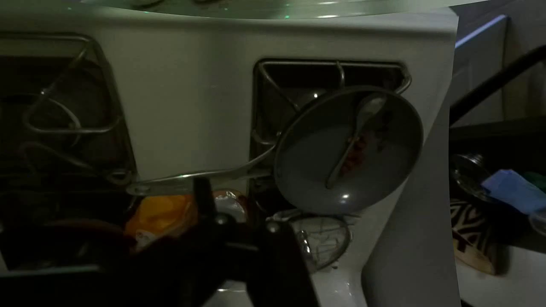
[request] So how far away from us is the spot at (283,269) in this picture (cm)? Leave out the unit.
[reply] 8.1
